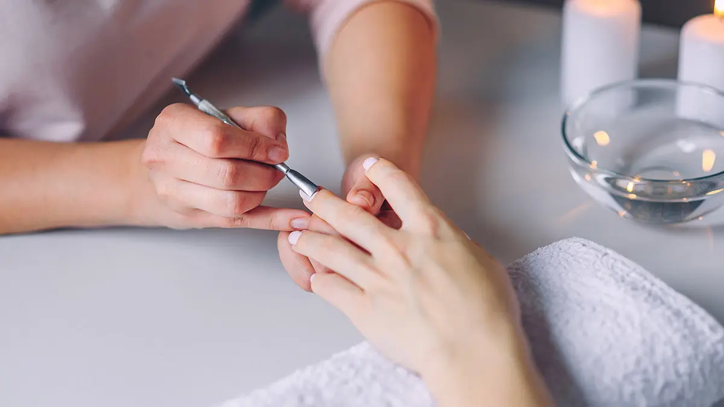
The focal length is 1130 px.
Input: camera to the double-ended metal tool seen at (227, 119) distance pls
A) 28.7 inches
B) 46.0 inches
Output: A) 28.7 inches
